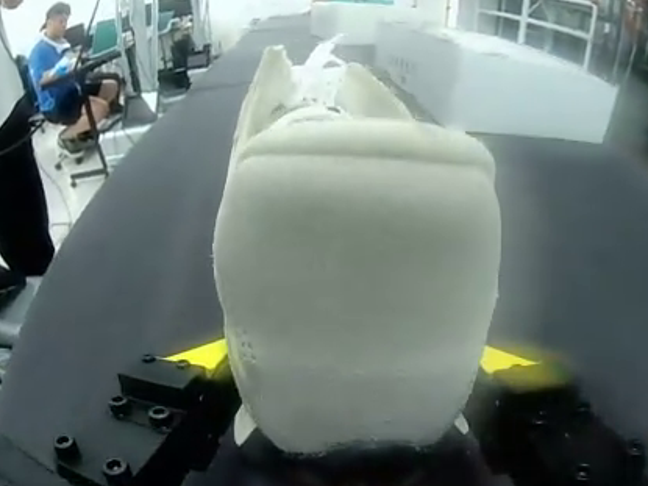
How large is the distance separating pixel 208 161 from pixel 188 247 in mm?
120

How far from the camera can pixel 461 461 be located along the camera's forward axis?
10.3 centimetres

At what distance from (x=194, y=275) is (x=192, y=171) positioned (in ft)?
0.435

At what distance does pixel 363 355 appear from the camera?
0.233 ft

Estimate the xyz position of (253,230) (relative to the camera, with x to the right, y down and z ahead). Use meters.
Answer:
(-0.015, -0.002, 0.067)

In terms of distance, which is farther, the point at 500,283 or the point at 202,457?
the point at 500,283

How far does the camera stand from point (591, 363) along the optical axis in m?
0.125

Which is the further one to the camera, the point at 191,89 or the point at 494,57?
the point at 191,89

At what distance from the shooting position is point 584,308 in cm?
15.2

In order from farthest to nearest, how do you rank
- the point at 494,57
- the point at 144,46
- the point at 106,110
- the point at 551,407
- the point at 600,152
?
the point at 106,110
the point at 144,46
the point at 600,152
the point at 494,57
the point at 551,407

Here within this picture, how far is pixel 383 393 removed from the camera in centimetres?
7.4

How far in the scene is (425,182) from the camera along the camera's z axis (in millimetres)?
63

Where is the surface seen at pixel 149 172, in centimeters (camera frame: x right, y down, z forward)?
(-17.0, -6.5, 28.2)

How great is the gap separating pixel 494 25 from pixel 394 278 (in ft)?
18.038

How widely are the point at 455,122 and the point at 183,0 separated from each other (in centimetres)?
386.9

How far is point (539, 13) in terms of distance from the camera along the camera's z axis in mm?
2654

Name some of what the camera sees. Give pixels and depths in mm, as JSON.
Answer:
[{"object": "pale shoe", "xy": [352, 250], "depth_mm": 65}]

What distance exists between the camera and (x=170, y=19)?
2.740 metres
